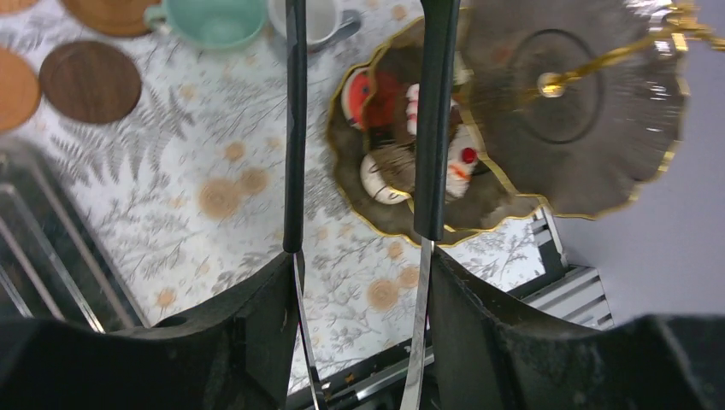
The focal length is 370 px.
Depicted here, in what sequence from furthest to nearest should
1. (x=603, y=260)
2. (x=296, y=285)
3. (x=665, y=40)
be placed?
(x=603, y=260) → (x=665, y=40) → (x=296, y=285)

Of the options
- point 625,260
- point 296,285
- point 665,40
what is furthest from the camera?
point 625,260

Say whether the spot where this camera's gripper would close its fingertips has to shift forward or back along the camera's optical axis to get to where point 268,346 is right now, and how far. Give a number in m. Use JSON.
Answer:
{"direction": "back", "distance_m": 0.052}

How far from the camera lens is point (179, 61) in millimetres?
404

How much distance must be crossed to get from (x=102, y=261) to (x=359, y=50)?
37.1cm

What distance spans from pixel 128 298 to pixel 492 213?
36.8 centimetres

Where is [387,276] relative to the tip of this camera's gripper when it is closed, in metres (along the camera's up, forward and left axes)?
(-0.064, 0.304, -0.027)

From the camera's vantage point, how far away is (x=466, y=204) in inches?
13.07

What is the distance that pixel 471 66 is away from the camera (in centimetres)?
21.4

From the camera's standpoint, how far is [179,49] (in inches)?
15.92

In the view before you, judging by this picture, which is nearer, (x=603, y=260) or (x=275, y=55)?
(x=275, y=55)

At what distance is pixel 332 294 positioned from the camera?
0.435 meters

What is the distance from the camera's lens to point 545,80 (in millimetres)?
228

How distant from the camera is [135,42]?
1.290 feet

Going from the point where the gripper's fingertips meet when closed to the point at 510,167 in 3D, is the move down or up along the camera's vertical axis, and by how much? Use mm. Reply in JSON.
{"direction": "up", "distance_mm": 42}

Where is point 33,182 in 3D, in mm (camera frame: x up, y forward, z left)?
(26, 361, 328)

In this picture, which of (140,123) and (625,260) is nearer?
(140,123)

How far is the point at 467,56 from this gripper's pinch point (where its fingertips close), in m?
0.139

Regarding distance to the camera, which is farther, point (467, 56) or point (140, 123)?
point (140, 123)

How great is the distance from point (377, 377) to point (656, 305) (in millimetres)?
367

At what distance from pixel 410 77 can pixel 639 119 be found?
0.550 ft

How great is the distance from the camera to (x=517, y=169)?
0.705ft

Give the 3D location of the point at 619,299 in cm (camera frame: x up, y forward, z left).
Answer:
(-12.7, 51.6, -35.7)

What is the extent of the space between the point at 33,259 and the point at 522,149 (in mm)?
450

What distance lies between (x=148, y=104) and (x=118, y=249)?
15.7cm

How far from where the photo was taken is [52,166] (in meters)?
0.365

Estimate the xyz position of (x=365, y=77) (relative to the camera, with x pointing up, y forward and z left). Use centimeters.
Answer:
(14.3, 40.1, 0.1)
